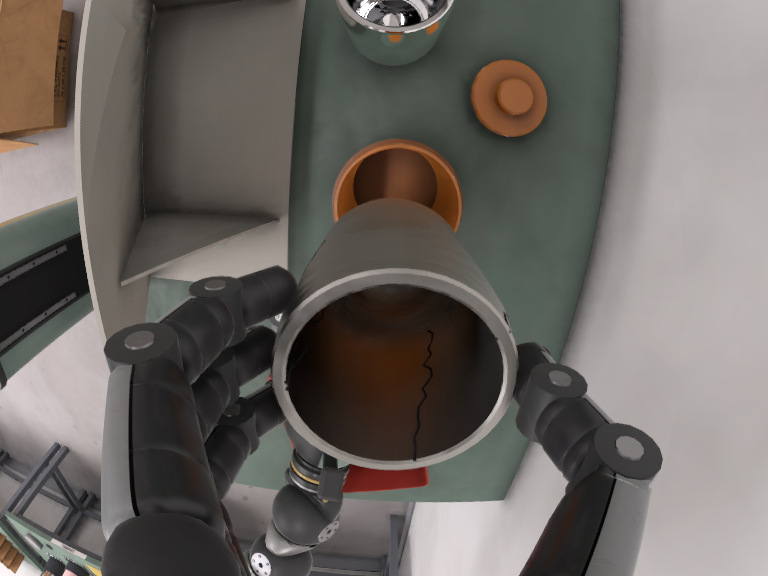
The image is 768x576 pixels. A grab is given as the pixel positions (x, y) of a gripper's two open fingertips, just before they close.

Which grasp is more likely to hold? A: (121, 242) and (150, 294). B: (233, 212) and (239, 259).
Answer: A

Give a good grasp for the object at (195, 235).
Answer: [[130, 240], [143, 292]]

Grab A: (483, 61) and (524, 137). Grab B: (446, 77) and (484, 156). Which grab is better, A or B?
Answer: A

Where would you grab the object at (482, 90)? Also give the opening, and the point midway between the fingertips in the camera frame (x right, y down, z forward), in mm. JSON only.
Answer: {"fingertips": [[491, 58], [519, 139]], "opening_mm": 90, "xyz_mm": [125, -193, 344]}

